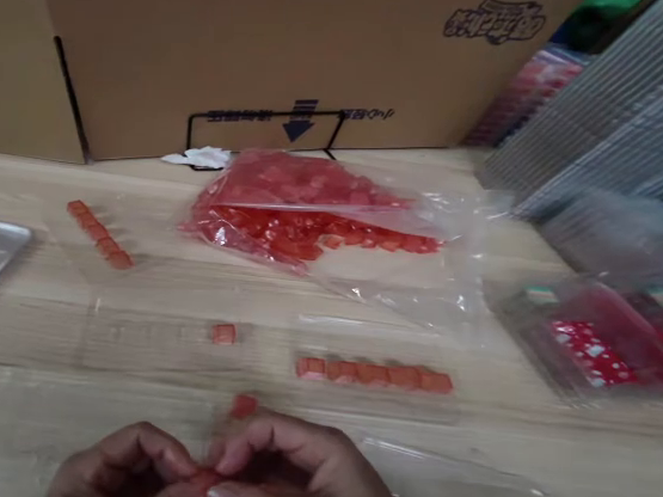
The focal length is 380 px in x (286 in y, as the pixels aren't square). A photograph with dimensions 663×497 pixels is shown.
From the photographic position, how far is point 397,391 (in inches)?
14.61

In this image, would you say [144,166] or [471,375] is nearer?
[471,375]

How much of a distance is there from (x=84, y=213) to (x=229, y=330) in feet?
0.774

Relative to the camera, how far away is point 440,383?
38.6cm

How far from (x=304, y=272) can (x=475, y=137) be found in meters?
0.563

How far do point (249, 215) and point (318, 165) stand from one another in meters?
0.144

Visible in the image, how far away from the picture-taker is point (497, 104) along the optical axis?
697 mm

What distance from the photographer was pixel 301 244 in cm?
45.0

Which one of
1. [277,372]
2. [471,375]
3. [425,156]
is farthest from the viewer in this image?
[425,156]

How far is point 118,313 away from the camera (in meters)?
0.325

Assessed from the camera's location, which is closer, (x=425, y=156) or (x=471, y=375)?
(x=471, y=375)

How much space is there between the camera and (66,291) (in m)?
0.324

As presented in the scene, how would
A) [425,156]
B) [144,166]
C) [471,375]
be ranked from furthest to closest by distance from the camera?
[425,156] > [144,166] > [471,375]

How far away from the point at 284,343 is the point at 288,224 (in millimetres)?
163

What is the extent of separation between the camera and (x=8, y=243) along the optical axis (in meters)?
0.323

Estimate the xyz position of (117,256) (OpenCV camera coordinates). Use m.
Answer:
(-0.219, 0.012, 0.352)

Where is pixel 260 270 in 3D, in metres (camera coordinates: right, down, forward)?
(-0.077, 0.032, 0.412)

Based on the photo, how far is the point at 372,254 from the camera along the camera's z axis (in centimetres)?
49.0

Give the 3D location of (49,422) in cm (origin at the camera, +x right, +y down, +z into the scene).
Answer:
(-20.7, 17.3, 25.0)

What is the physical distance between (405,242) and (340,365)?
232 mm

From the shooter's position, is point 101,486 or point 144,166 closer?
point 101,486

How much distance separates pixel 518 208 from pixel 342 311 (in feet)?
1.232

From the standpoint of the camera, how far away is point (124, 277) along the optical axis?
1.166 feet
